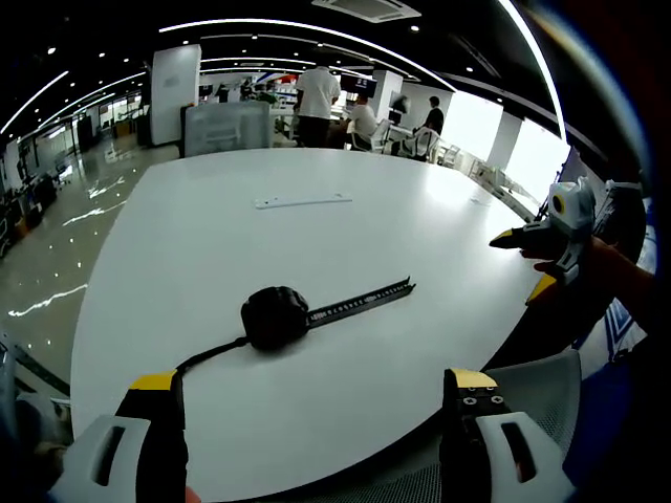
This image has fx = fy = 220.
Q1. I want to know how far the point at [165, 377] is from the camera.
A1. ~71mm

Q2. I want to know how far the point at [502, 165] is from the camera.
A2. ~3327mm

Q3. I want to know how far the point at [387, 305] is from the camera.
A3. ~379mm

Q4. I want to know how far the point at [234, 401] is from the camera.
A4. ~226mm

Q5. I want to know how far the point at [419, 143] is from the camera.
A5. ~3035mm

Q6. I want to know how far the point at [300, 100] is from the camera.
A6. ~2365mm

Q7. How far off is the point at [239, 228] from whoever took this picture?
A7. ~469mm

